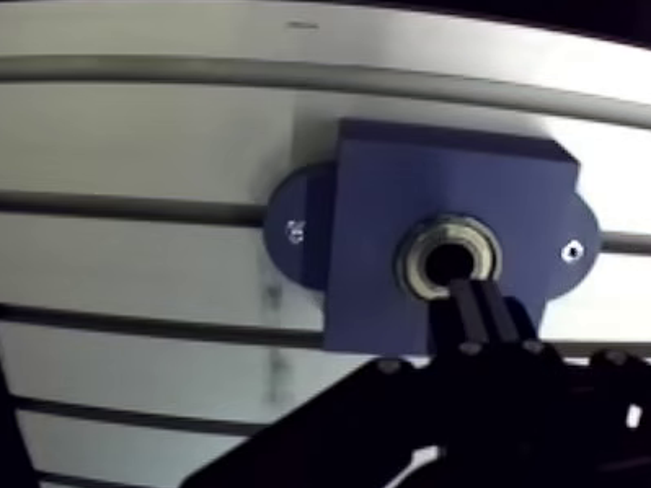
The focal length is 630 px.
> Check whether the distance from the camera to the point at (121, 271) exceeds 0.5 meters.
no
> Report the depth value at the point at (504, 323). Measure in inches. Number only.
5.8
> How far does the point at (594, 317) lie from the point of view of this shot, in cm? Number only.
23.5
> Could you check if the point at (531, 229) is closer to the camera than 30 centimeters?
yes
